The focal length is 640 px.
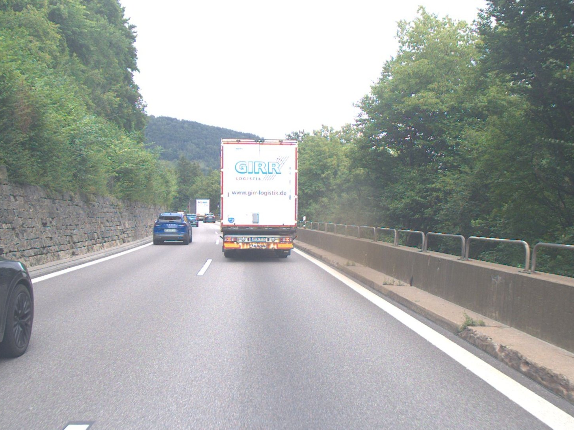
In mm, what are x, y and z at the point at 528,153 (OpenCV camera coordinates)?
(7990, -1942, 21125)

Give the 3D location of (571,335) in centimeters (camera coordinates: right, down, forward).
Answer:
(312, 126, 703)

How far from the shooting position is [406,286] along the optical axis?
43.2ft

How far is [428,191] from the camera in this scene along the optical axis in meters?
30.8

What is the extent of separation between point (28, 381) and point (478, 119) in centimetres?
2903

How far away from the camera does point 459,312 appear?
31.8 feet

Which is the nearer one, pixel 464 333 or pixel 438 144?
pixel 464 333

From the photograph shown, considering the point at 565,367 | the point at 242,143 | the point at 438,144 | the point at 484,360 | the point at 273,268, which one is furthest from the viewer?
the point at 438,144

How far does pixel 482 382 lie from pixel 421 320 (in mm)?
3665

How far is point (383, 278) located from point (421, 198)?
14.6 meters

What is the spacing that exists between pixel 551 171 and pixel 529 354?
1190 cm

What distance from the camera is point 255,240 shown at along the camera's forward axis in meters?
20.7

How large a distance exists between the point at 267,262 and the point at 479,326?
13.2 m

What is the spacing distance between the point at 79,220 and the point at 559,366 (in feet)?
66.5

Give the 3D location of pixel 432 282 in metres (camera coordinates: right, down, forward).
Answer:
(2.81, 1.25, 12.32)

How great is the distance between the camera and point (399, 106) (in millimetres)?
30885

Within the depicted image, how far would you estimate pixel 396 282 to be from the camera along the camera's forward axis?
537 inches

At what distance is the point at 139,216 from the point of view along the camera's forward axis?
130 feet

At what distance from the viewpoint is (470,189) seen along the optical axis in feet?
90.6

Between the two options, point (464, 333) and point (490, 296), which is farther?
point (490, 296)

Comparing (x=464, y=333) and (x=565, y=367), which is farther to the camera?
(x=464, y=333)

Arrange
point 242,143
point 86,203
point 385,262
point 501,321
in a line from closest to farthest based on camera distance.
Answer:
point 501,321 → point 385,262 → point 242,143 → point 86,203

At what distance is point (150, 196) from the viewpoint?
50.0 m
